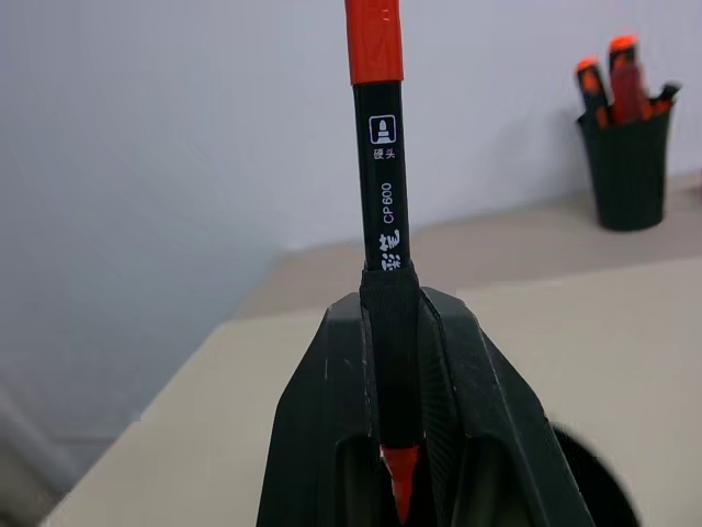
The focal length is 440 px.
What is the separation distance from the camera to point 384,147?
92 mm

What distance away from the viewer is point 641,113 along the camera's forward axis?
0.395 meters

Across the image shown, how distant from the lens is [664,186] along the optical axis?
1.438ft

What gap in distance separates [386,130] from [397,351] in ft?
0.155

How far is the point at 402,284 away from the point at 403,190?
0.021 metres

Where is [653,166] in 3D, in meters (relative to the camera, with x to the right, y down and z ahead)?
(0.298, -0.102, 0.421)

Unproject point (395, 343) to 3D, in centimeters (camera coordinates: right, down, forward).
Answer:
(0.9, 1.6, 9.3)

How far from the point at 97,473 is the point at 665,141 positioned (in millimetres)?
610

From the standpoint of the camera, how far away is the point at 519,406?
0.063m

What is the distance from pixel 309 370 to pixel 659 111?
0.472 metres

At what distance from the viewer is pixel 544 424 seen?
6.2 centimetres

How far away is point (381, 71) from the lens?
0.290ft

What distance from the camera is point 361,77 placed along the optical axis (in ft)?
0.292

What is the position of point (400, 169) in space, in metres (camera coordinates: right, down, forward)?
(0.011, -0.022, 0.093)

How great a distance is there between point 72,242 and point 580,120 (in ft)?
2.893

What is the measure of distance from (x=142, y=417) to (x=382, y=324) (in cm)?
42.4

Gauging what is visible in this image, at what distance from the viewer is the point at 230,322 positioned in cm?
56.2

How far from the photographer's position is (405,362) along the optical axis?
9.3 centimetres
